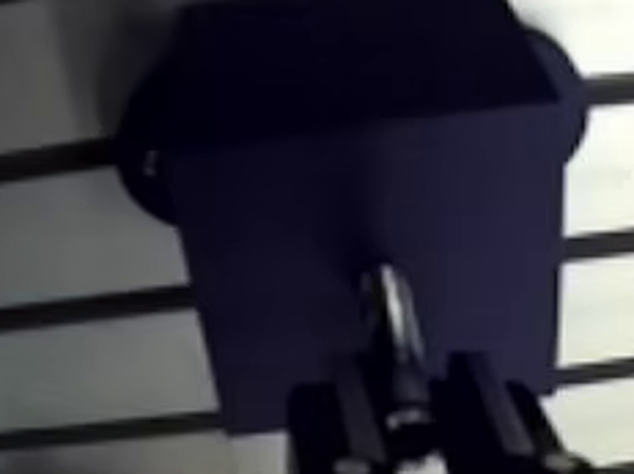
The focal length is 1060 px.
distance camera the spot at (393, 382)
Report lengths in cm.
18.5cm
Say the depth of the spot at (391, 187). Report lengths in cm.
19.7cm
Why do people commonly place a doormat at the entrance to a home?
A doormat allows people to wipe dirt and moisture from their shoes before they enter.
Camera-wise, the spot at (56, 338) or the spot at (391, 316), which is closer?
the spot at (391, 316)
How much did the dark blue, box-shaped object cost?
The price of that object cannot be determined from the photo.
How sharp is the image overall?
The image is rather blurry, with soft edges and little fine detail.
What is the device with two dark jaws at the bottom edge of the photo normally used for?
It is a gripper, which is normally used for grasping and holding objects.
